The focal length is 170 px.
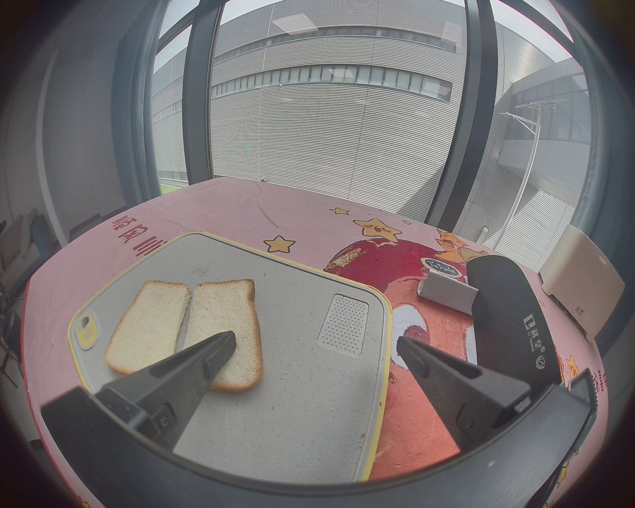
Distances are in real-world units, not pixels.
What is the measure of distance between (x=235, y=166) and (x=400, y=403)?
4.066 feet

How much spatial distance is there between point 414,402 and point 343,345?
6.1cm

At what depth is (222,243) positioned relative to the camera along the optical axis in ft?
0.605

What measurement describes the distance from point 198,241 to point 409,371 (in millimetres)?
245

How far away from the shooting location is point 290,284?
148 millimetres

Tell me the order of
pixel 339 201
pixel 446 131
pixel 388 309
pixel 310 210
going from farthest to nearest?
1. pixel 446 131
2. pixel 339 201
3. pixel 310 210
4. pixel 388 309

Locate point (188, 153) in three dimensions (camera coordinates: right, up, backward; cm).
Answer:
(-82.5, 64.8, -84.0)

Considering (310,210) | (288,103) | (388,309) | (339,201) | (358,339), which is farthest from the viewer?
(288,103)

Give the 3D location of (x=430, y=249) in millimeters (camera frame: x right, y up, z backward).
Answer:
(176, 8, -241)

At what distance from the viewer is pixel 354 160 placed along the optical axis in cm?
70.0

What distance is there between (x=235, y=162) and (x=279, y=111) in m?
0.433

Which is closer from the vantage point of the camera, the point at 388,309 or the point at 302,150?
the point at 388,309

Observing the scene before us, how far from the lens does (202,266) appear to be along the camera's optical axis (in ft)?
0.492

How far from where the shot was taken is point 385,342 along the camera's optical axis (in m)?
0.112

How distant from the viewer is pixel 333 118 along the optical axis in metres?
0.631

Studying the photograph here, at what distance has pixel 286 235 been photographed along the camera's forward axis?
221 mm

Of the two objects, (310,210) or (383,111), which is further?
(383,111)

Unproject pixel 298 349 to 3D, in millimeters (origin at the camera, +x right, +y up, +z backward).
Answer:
(-12, -61, -102)

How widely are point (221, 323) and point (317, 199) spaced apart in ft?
1.019

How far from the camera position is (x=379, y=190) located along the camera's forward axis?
2.392 ft

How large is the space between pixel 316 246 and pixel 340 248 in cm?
2.9

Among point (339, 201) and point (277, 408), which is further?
point (339, 201)

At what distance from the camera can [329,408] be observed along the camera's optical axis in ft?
0.244
